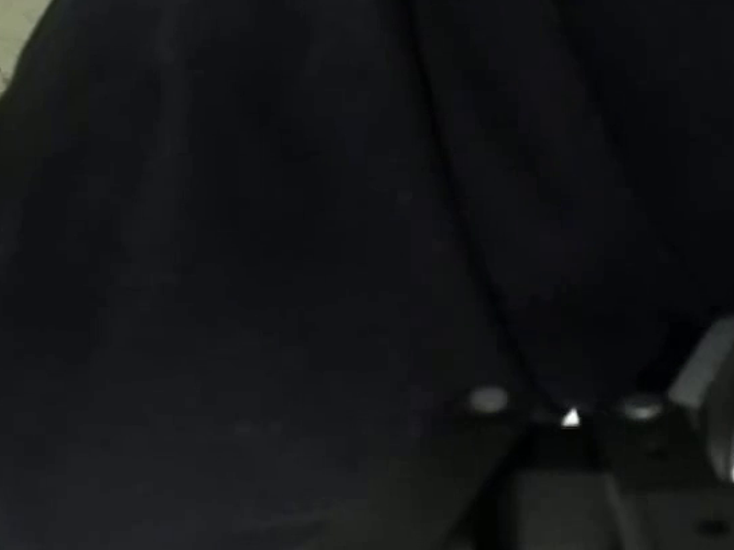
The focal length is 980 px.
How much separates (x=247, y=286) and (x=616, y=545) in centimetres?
7.9

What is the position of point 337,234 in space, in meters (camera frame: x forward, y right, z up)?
(0.158, -0.004, 0.006)

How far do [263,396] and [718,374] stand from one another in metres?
0.072

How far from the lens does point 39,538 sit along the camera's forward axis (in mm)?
187

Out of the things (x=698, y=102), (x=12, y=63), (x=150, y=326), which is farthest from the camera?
(x=12, y=63)

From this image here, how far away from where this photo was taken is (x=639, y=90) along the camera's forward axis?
142mm

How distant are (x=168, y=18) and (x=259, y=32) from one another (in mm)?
17

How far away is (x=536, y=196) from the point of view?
14.4 centimetres

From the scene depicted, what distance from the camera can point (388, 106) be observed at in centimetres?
15.2

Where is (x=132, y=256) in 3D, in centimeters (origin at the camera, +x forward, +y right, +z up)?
(17.4, -3.8, 0.3)

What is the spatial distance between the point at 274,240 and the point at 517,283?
0.041m

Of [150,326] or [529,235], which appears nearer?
[529,235]

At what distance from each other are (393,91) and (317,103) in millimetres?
14

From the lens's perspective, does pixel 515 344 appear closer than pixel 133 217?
Yes

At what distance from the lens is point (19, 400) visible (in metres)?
0.182

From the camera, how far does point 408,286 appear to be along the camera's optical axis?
0.152 metres

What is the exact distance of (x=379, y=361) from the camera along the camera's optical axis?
0.155 m

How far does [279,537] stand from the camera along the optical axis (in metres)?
0.178

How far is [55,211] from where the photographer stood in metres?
0.181

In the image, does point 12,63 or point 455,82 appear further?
point 12,63

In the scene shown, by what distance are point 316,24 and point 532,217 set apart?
0.048 m

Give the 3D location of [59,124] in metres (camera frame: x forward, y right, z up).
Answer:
(0.182, -0.051, 0.026)

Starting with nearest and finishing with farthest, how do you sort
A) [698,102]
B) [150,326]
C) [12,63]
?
[698,102] < [150,326] < [12,63]
